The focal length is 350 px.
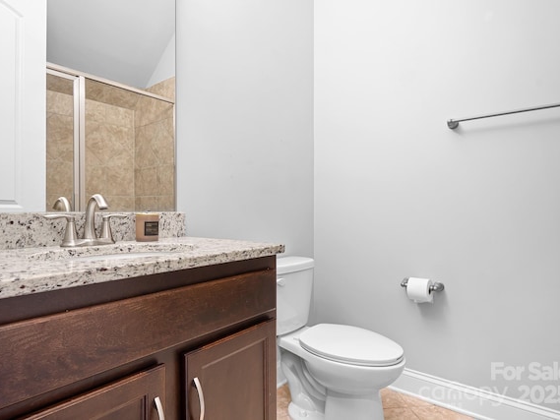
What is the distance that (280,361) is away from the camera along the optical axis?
73.5 inches

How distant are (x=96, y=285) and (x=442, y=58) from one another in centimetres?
189

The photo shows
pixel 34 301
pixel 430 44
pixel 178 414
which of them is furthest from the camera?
pixel 430 44

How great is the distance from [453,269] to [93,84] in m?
1.78

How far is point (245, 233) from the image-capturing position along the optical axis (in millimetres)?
1762

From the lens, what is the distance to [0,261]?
75cm

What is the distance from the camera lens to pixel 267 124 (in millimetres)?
1897

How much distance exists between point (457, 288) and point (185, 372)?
57.9 inches

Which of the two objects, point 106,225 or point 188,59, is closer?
point 106,225

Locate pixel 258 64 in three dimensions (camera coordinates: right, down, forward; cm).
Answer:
(-11, -77, 184)

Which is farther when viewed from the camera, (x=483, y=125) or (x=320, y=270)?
(x=320, y=270)

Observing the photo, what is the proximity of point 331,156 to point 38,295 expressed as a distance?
184 cm

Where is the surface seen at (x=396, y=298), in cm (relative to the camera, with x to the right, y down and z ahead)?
(64, 49, 193)

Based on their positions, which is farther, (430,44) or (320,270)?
(320,270)

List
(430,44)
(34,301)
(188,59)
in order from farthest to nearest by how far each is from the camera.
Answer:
1. (430,44)
2. (188,59)
3. (34,301)

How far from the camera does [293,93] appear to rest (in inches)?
82.8

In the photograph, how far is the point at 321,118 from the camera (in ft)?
7.41

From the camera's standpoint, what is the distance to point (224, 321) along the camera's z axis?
0.89m

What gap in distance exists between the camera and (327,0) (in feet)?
7.30

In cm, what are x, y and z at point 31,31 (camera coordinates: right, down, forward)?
(-74, -53, 104)

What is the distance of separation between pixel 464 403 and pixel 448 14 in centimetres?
195

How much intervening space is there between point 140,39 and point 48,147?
0.58 m

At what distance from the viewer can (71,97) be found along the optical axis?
3.76 feet
